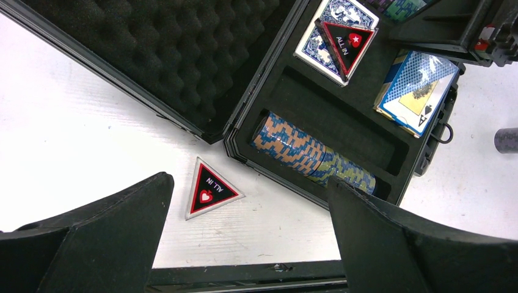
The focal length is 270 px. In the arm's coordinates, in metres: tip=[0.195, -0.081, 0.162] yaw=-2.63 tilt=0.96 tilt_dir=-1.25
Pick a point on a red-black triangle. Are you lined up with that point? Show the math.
Red-black triangle: at (214, 192)
Going straight down, the gripper lands at: (217, 170)
Error right in the image ≈ -0.003 m
Error up in the image ≈ -0.025 m
Image right, in the arm's axes = (cos(yaw), sin(yaw)) = (cos(-2.63), sin(-2.63)) = (-0.872, -0.490)
Image up, in the arm's axes = (-sin(yaw), cos(yaw)) = (0.490, -0.872)
Move = error right · image right + error up · image up = -0.003 · (-0.872, -0.490) + (-0.025) · (0.490, -0.872) = (-0.010, 0.023) m
Target = tip + move = (0.195, -0.081) + (-0.010, 0.023) = (0.185, -0.058) m
Distance to move = √((-0.010)² + 0.023²) = 0.025 m
Lined up (within 0.02 m)? 0.025 ≥ 0.02, so no
